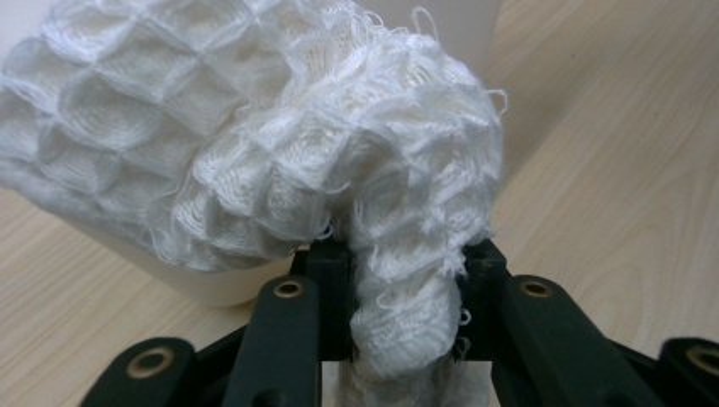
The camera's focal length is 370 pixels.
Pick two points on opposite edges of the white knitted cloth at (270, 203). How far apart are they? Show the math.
Real size ≈ 9.9 cm
Endpoints: (36, 203), (492, 203)
Size in pixels = 492 - 36 = 456 px
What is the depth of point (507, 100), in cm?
26.1
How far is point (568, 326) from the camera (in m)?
0.061
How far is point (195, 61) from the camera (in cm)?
7.1
